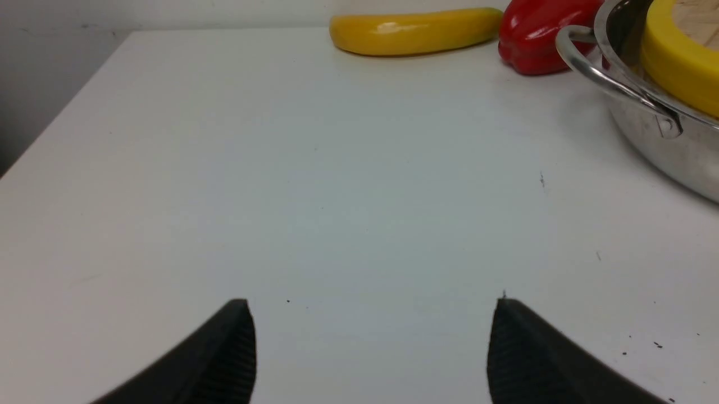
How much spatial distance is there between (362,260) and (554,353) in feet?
0.692

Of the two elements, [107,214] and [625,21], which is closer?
[107,214]

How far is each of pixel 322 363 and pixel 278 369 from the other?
2.1 cm

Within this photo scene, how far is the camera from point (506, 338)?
0.349 feet

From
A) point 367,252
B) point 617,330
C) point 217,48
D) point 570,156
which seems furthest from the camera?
point 217,48

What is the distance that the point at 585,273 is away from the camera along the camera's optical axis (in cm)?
28.9

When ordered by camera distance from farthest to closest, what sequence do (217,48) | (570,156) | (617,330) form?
(217,48)
(570,156)
(617,330)

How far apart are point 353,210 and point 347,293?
66 mm

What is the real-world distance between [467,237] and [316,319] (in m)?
0.106

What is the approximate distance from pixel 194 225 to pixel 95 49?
0.334 meters

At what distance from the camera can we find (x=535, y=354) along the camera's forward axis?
0.092 metres

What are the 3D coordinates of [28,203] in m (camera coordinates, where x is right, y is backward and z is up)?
(-0.220, -0.338, 0.003)

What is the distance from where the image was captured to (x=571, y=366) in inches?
3.37

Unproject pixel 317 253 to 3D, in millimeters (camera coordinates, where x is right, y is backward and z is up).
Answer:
(-26, -302, -27)

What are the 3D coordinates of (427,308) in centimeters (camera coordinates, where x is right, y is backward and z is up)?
(3.5, -27.3, -5.4)

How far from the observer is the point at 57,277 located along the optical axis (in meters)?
0.293

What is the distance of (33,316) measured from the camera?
0.898 ft

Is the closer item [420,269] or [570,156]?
[420,269]

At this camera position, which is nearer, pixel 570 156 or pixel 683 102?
pixel 683 102

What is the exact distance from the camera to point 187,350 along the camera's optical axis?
90 millimetres

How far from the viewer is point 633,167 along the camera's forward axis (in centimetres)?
35.5

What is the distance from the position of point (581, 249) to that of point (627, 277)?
1.10 inches

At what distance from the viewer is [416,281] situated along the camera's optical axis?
286 millimetres
